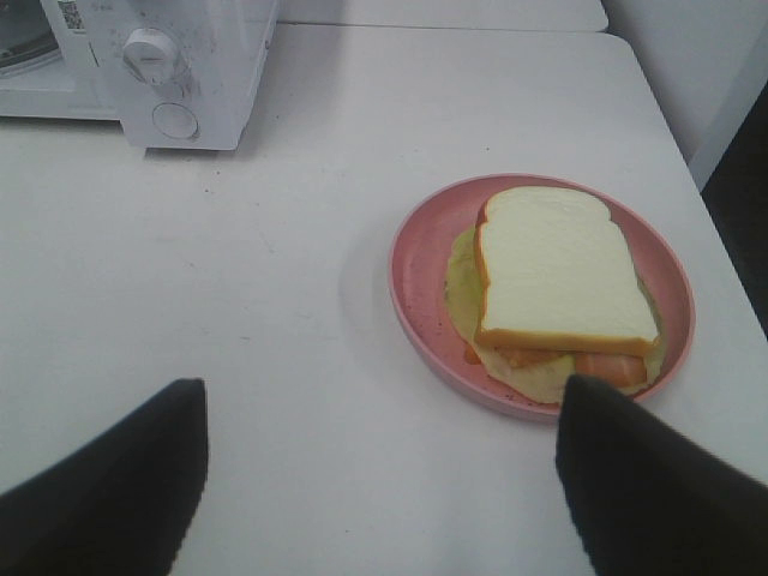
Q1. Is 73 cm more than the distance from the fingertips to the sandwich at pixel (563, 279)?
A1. Yes.

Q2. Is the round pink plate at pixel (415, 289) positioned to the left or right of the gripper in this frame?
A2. Right.

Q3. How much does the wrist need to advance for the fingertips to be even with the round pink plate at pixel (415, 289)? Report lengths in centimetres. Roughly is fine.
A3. 29 cm.

